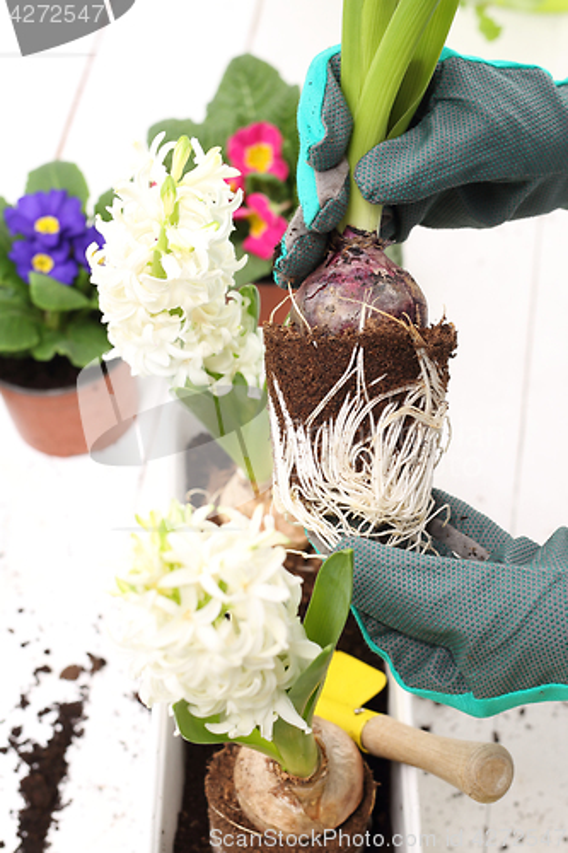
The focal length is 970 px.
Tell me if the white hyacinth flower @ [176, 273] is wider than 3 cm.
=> Yes.
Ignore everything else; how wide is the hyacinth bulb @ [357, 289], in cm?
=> 6.0
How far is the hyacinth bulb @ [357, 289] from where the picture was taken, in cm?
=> 47.1
